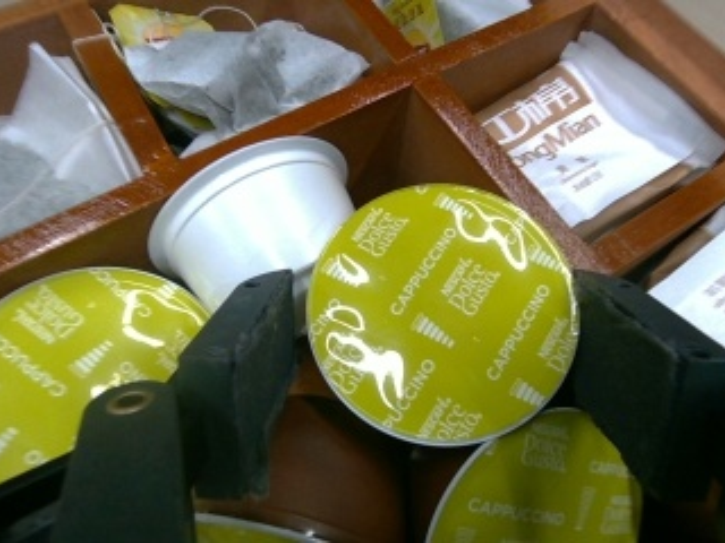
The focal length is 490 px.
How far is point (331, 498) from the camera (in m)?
0.09
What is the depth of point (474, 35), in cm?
12.8
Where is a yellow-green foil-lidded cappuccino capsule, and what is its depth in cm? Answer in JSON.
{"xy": [442, 306], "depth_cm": 9.6}
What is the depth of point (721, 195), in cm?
11.3
